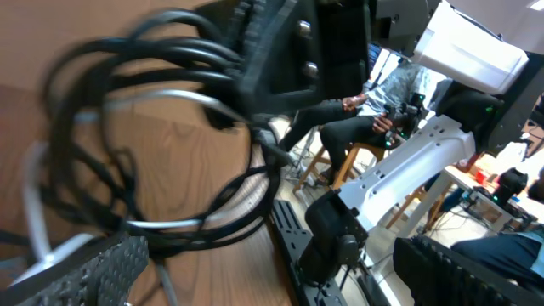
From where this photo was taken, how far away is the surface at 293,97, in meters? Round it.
approx. 0.14 m
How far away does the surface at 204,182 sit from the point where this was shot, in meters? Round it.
approx. 0.63 m
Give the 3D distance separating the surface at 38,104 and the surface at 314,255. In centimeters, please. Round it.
approx. 72 cm
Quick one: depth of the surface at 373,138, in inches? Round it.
approx. 73 in
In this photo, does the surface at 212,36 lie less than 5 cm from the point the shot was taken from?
no
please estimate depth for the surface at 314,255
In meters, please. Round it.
approx. 0.43 m
